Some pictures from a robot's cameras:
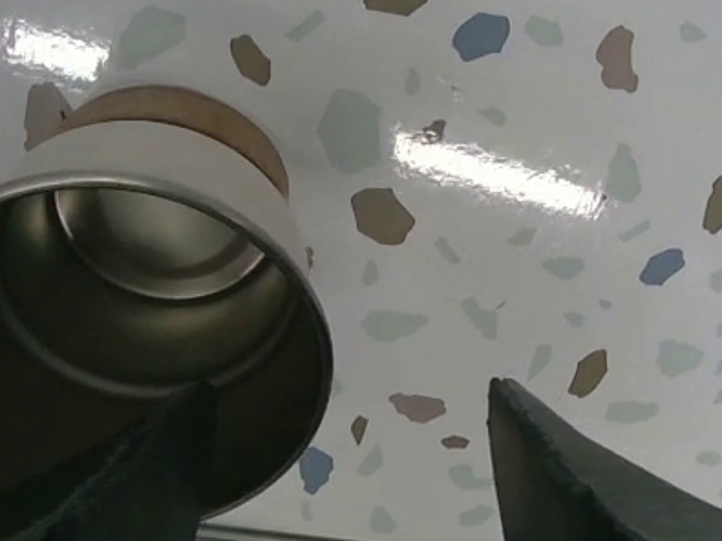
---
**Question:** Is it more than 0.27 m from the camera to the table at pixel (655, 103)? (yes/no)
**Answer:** no

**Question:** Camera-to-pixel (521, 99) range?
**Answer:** Its depth is about 0.199 m.

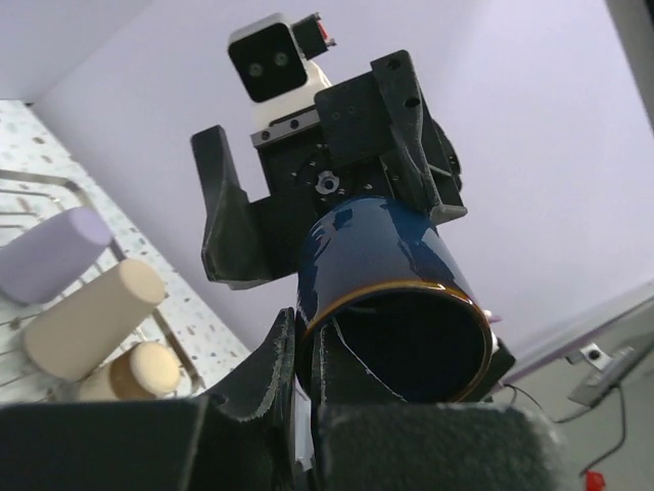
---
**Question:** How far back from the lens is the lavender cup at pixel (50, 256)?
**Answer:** Its depth is about 0.420 m.

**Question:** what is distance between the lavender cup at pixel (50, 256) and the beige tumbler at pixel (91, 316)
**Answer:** Estimated: 0.082 m.

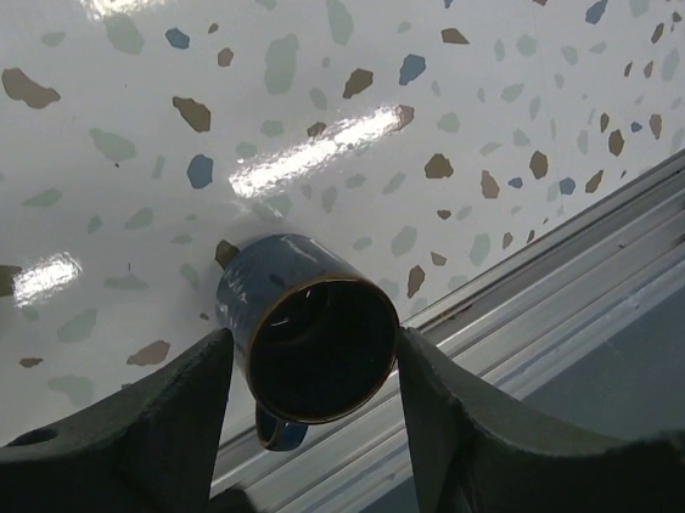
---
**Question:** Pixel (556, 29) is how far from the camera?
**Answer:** I'd estimate 0.278 m.

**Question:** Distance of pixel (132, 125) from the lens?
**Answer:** Looks like 0.202 m.

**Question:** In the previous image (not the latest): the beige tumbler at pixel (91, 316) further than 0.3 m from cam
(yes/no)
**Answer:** yes

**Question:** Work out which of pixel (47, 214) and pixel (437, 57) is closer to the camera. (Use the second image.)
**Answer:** Pixel (47, 214), by the look of it.

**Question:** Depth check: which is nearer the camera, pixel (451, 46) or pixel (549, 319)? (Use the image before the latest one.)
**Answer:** Pixel (451, 46), by the look of it.

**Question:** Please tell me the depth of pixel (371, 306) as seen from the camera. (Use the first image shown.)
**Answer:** 0.225 m or so.

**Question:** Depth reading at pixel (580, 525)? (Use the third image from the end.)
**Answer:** Approximately 0.078 m.

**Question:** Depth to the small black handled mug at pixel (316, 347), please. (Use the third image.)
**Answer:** 0.224 m, roughly.

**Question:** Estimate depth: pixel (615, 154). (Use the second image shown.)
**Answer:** 0.765 m.

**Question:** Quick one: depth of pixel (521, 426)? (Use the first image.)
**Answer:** Looks like 0.111 m.

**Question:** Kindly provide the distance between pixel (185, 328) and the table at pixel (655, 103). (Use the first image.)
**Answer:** I'd say 0.150 m.

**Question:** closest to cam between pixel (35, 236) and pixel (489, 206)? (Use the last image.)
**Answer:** Closer: pixel (35, 236)

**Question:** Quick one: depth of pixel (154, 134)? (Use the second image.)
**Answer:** 0.748 m or so.

